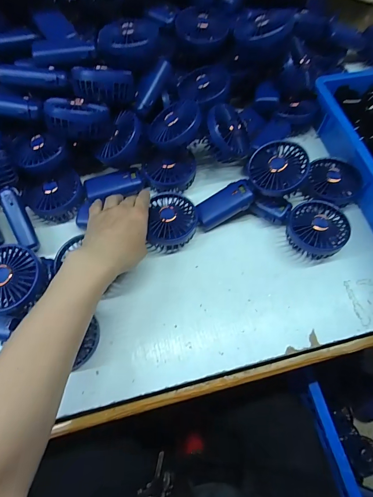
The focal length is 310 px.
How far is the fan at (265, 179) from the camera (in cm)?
46.2
